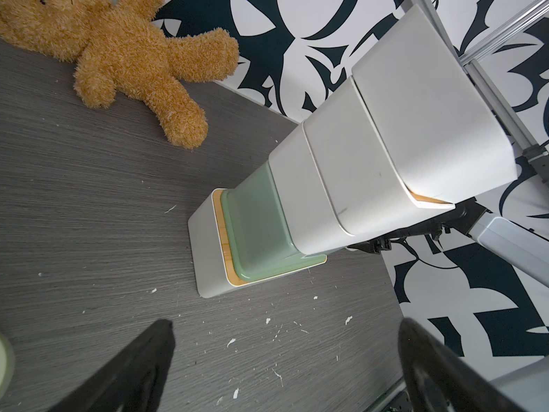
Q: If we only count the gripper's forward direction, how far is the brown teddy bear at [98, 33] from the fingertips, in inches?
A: 13.3 in
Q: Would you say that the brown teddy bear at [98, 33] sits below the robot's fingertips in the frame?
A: no
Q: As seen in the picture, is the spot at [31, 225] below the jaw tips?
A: no
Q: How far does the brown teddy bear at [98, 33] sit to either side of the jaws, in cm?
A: 26.1 cm left
